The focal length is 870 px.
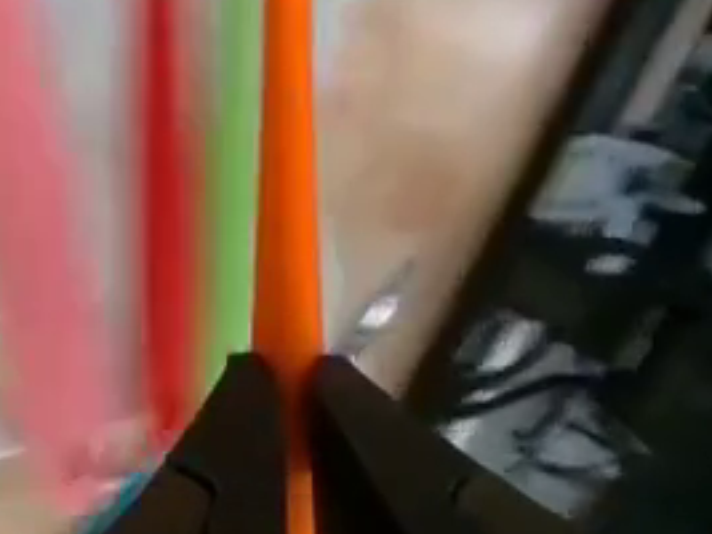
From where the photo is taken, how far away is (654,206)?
619mm

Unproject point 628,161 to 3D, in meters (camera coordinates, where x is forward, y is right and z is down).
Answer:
(0.552, 0.160, -0.064)

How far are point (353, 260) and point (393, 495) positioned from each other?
1.023 feet

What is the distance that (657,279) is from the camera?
0.496 m

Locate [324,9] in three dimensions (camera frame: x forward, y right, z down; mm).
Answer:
(173, -7, -52)

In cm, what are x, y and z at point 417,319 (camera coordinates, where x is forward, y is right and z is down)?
(48.4, 3.1, 2.8)

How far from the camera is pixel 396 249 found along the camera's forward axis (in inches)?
16.35

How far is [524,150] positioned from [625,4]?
8.9cm

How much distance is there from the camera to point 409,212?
404mm

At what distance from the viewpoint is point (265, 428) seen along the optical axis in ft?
0.273

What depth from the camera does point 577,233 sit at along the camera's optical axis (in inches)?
20.35

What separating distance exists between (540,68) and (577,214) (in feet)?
0.376

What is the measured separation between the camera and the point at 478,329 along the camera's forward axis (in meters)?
0.519

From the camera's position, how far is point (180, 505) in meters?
0.067

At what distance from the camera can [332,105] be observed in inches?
11.95
